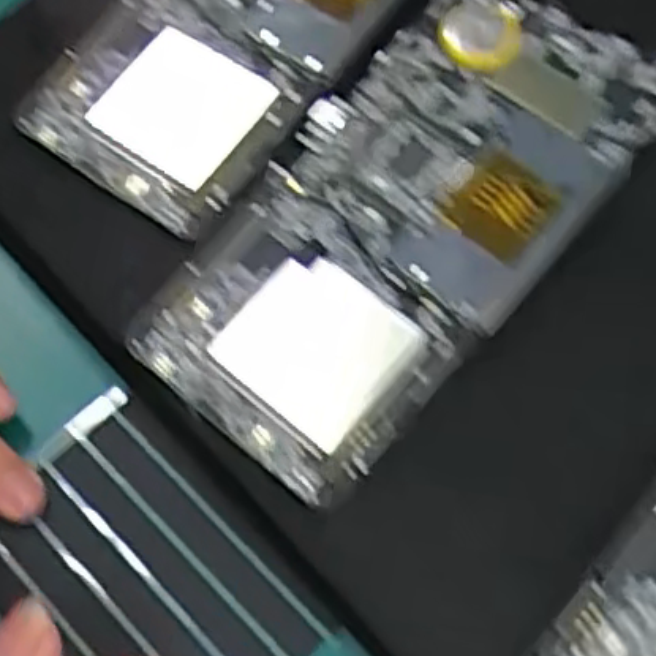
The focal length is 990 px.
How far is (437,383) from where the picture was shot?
0.249 metres

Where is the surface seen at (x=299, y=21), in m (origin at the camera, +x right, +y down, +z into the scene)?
(-0.009, -0.092, 0.301)

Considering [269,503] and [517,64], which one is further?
[517,64]

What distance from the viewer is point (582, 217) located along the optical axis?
0.262m

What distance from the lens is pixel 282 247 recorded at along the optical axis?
27.1cm

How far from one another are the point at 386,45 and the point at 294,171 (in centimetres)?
4.7

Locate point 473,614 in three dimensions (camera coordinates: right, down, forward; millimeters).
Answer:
(34, 68, 238)

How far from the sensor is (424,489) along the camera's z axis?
0.801 feet

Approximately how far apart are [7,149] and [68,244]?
4.3 centimetres

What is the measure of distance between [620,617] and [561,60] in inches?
5.87

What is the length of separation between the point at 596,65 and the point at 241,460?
146 mm

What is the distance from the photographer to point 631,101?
0.910 ft

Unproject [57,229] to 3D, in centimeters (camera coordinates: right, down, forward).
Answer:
(-7.8, -2.8, 28.1)

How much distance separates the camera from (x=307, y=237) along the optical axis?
27.3 cm

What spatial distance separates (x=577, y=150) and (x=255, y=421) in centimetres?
11.2

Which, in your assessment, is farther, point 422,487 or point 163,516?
point 163,516

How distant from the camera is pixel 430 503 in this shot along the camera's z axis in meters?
0.244

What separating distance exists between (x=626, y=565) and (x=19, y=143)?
0.675 feet

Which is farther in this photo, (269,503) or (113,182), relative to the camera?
(113,182)

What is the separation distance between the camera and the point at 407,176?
27.7 cm

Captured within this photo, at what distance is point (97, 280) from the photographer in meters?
0.272
